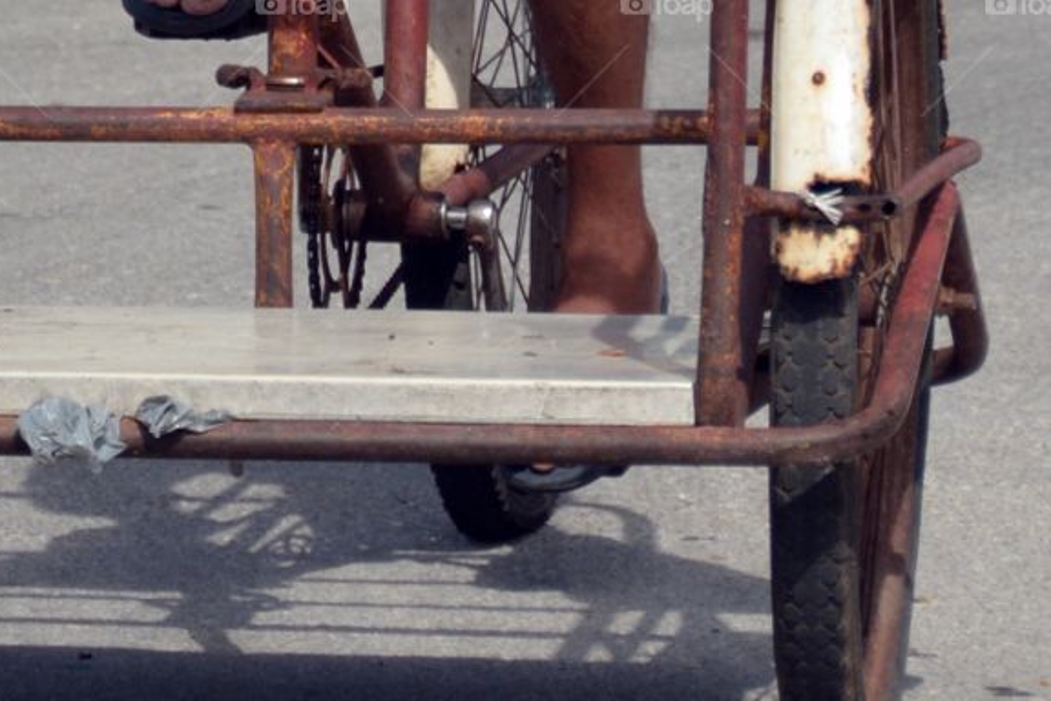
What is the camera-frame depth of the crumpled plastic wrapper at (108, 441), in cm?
594.1
